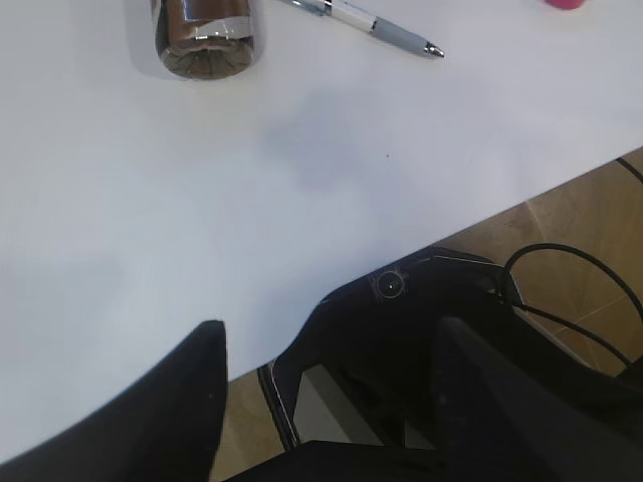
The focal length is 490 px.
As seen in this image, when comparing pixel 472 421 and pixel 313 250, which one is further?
pixel 313 250

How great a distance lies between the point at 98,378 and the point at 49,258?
80mm

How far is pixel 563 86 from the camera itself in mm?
377

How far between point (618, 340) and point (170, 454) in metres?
1.409

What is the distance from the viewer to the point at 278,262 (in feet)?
1.086

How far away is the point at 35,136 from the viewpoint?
12.21 inches

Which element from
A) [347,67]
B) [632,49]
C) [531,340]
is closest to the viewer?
[347,67]

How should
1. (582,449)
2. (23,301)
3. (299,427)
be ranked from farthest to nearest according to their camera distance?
(299,427), (23,301), (582,449)

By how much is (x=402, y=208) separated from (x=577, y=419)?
27.6cm

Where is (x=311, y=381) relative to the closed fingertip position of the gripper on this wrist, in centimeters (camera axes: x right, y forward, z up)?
(-2.1, 77.3, -25.2)

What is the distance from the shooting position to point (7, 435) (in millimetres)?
296

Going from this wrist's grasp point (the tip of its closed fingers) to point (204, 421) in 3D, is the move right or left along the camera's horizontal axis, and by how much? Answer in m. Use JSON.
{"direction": "left", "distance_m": 0.026}

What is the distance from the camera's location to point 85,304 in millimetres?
308

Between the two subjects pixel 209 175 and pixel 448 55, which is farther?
pixel 448 55

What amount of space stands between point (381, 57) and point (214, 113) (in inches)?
4.91

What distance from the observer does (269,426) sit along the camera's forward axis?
1.100 metres

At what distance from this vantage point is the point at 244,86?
13.19 inches

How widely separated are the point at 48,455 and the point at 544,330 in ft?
2.386

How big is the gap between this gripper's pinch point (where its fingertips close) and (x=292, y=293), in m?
0.212

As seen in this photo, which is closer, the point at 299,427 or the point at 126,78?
the point at 126,78

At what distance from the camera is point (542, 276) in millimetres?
1205

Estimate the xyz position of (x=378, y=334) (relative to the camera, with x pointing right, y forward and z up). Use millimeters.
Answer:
(92, 807, -181)

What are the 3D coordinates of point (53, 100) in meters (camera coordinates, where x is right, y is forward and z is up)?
(-0.169, 0.313, 0.078)

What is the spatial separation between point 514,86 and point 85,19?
30.1 cm

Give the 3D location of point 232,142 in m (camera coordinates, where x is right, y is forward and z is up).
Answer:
(-0.060, 0.331, 0.055)

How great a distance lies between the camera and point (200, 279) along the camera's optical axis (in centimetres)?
32.1

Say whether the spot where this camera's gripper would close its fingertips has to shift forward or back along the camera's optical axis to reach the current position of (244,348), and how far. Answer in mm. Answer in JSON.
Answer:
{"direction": "forward", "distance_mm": 203}
